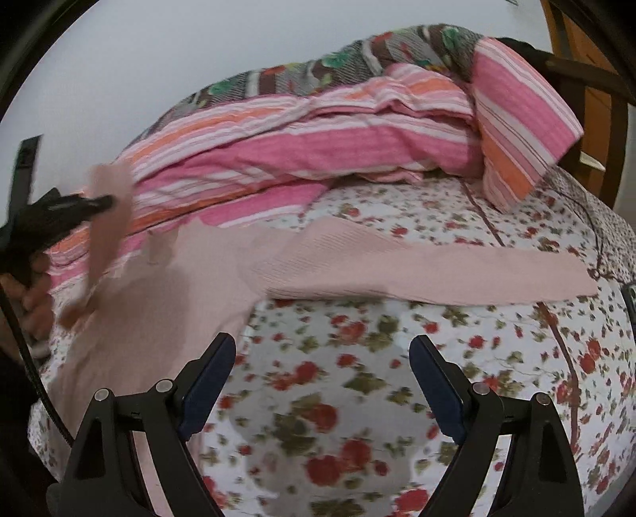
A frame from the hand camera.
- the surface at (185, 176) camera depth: 376 millimetres
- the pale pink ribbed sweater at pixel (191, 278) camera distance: 281 millimetres
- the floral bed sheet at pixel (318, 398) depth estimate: 145 millimetres
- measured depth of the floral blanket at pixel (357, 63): 366 millimetres
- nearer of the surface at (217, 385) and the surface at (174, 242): the surface at (217, 385)
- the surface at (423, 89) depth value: 305 millimetres
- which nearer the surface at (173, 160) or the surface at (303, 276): the surface at (303, 276)
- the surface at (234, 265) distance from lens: 288 millimetres
